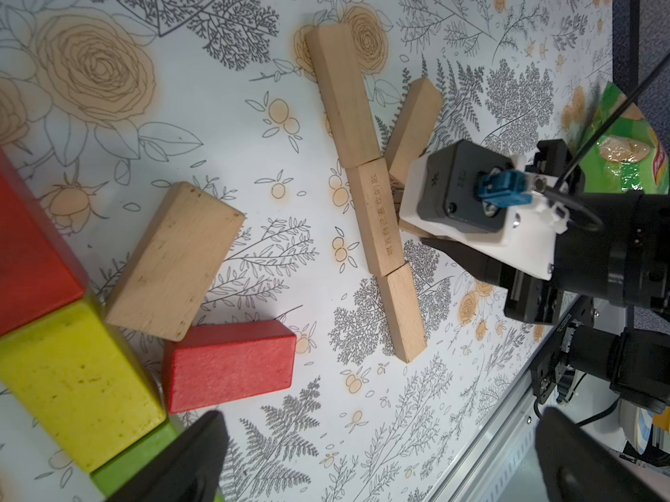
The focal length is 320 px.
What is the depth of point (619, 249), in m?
0.164
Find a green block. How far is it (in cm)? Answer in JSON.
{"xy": [130, 461], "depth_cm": 13.1}
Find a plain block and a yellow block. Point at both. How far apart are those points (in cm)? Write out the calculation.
Plain block: pixel (155, 299), depth ≈ 13.0 cm
Yellow block: pixel (64, 362), depth ≈ 11.5 cm
Offset in the image plane ≈ 2.9 cm
Depth offset = 13.0 - 11.5 = 1.5 cm
Distance = sqrt(offset in the image plane^2 + depth offset^2) = sqrt(2.9^2 + 1.5^2) = 3.3 cm
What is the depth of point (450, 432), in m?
0.326
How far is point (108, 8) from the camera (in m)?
0.133
